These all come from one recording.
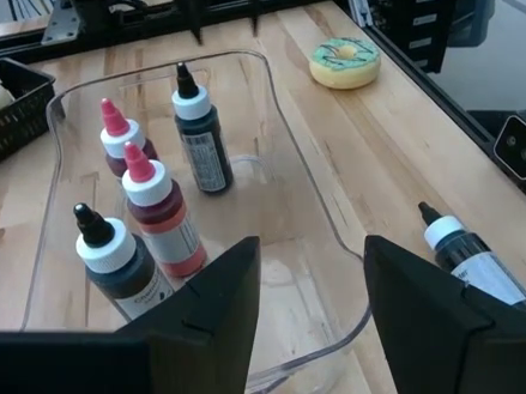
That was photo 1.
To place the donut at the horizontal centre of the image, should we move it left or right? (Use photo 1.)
left
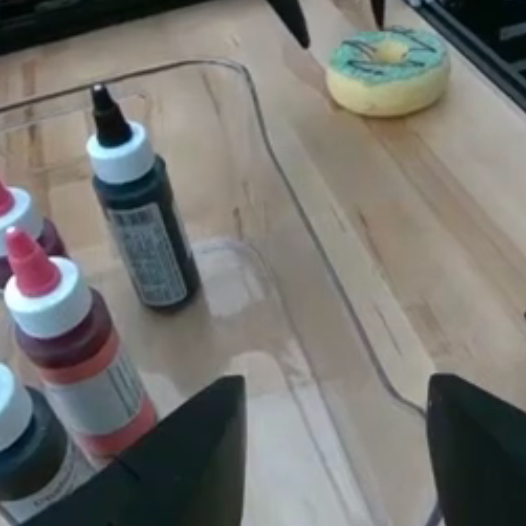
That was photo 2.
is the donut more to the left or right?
right
